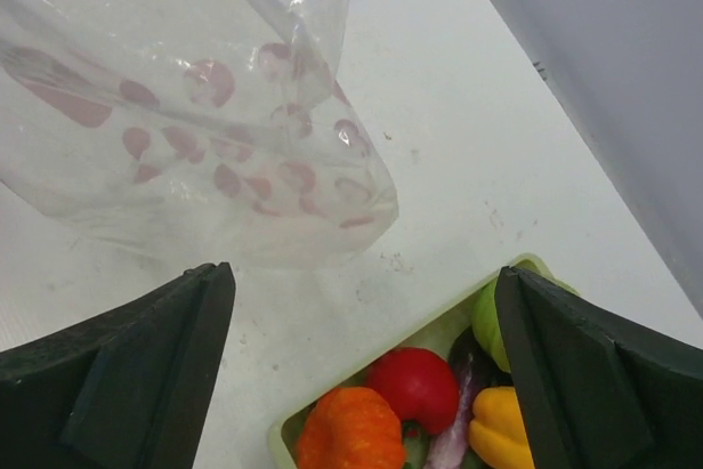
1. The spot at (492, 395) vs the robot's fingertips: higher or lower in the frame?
lower
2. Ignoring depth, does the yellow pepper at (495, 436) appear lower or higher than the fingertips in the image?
lower
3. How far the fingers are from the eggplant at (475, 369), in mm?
332
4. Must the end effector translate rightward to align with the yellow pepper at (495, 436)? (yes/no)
yes
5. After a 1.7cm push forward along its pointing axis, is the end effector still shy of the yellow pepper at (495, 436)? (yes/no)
yes
